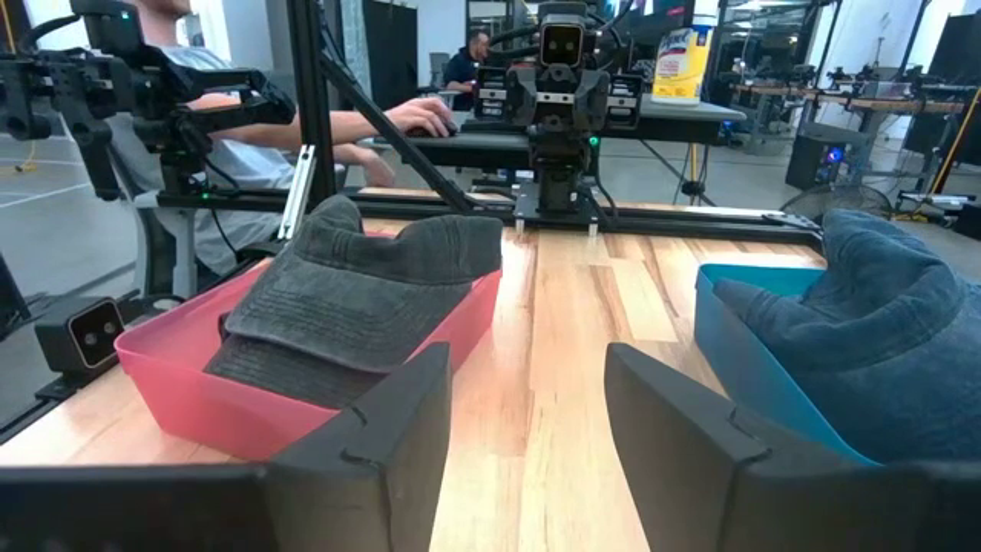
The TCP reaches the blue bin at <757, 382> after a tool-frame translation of 17.0 cm right, 12.5 cm down and 18.8 cm forward.
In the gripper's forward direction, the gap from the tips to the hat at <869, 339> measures 17.5 cm.
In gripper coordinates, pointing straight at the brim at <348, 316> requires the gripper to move down.
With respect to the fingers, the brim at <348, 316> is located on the left.
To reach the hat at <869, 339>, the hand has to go right.
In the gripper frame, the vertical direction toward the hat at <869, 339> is down.
